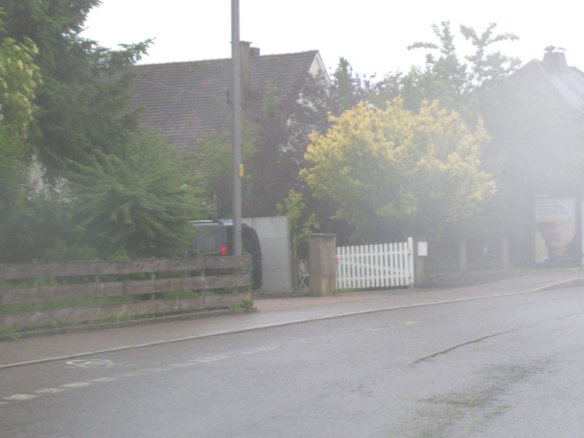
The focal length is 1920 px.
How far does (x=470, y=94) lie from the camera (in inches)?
1959

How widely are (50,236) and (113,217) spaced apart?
111cm

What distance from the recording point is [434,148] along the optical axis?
147 feet

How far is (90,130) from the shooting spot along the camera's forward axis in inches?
1173

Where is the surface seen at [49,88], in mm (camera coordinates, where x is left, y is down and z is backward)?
(3328, -1781, -26504)

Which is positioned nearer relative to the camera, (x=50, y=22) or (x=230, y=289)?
(x=50, y=22)

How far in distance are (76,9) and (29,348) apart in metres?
10.9

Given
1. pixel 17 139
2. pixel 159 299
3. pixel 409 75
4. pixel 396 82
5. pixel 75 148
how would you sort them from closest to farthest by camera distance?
pixel 17 139
pixel 159 299
pixel 75 148
pixel 409 75
pixel 396 82

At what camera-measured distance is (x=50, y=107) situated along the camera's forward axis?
26750mm

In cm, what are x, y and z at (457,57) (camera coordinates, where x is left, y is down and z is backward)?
(-436, -422, -5043)

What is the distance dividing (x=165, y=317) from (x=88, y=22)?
537 centimetres

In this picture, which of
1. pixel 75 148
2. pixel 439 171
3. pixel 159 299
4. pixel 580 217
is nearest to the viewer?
pixel 159 299

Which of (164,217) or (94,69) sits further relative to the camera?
(94,69)

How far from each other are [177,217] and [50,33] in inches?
133

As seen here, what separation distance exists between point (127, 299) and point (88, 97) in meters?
4.15

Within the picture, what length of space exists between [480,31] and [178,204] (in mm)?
22545

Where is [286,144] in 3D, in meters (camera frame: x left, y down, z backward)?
(0.16, -2.18, -56.63)

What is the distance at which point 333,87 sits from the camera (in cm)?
5747

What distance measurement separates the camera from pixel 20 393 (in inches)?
647

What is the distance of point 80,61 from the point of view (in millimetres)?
31010

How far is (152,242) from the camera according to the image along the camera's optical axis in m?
29.0

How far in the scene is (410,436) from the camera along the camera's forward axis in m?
14.0

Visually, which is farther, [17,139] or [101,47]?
[101,47]
